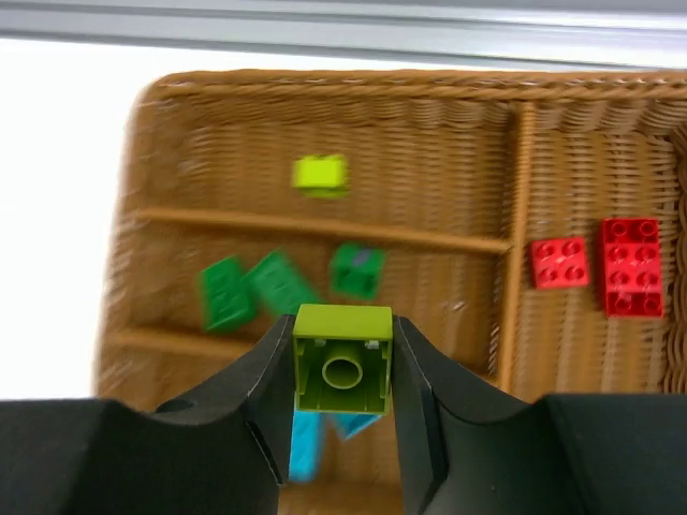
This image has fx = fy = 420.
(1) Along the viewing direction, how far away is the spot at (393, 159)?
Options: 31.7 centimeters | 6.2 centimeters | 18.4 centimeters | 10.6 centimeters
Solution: 31.7 centimeters
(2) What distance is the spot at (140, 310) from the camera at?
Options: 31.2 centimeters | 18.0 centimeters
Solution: 31.2 centimeters
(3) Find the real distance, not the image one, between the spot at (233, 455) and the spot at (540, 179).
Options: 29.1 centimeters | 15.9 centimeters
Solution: 29.1 centimeters
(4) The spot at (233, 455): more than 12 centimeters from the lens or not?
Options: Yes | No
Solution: No
